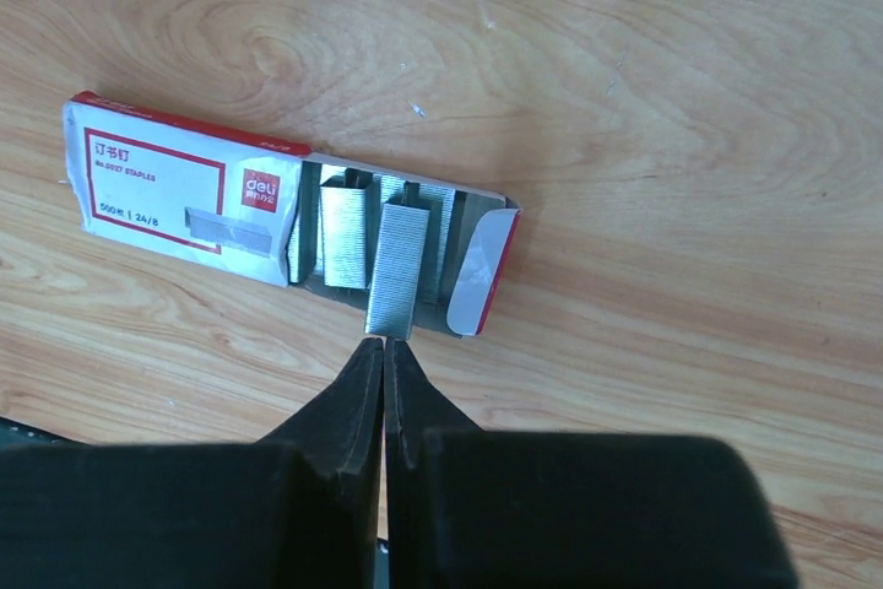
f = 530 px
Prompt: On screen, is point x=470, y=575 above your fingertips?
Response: no

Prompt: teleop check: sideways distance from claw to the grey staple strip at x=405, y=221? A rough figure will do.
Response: 1 cm right

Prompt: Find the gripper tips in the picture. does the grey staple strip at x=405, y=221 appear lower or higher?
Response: higher

